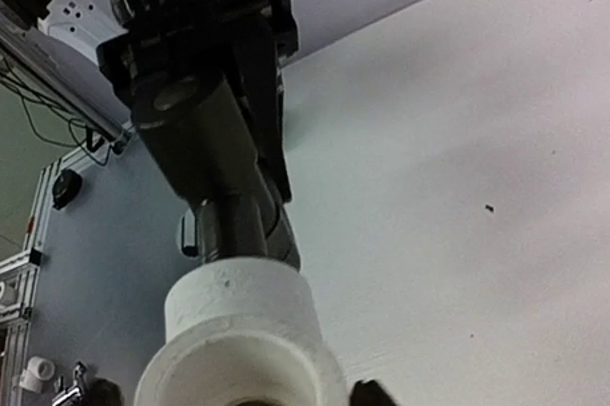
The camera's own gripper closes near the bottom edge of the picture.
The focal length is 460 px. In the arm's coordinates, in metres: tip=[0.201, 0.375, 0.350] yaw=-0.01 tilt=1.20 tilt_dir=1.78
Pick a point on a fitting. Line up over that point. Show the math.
Fitting: pixel (240, 385)
Where the gripper would land: (260, 400)
Offset right in the picture ≈ 0.000 m
Offset up in the picture ≈ 0.002 m
Picture right, in the arm's axes = (cos(yaw), sin(yaw)) = (cos(-0.01), sin(-0.01)) = (1.000, -0.010)
Picture up, in the arm's axes = (-sin(yaw), cos(yaw)) = (0.010, 1.000)
Move = offset right × picture right + offset up × picture up = 0.000 × (1.000, -0.010) + 0.002 × (0.010, 1.000) = (0.000, 0.002) m
Target = tip + move = (0.201, 0.375) + (0.000, 0.002) = (0.201, 0.377) m
Distance to move = √(0.000² + 0.002²) = 0.002 m
Lined up already (within 0.02 m)? 0.002 < 0.02, so yes
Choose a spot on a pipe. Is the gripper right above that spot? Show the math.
Pipe: pixel (244, 294)
Where the gripper would land: (260, 400)
Offset right in the picture ≈ 0.005 m (measured parallel to the ground, though from here the point appears left of the landing spot)
Offset up in the picture ≈ 0.020 m
Picture right, in the arm's axes = (cos(yaw), sin(yaw)) = (cos(-0.01), sin(-0.01)) = (1.000, -0.010)
Picture up, in the arm's axes = (-sin(yaw), cos(yaw)) = (0.010, 1.000)
Move = offset right × picture right + offset up × picture up = 0.005 × (1.000, -0.010) + 0.020 × (0.010, 1.000) = (0.005, 0.020) m
Target = tip + move = (0.201, 0.375) + (0.005, 0.020) = (0.206, 0.395) m
Distance to move = √(0.005² + 0.020²) = 0.021 m
Lined up (within 0.02 m)? 0.021 ≥ 0.02, so no
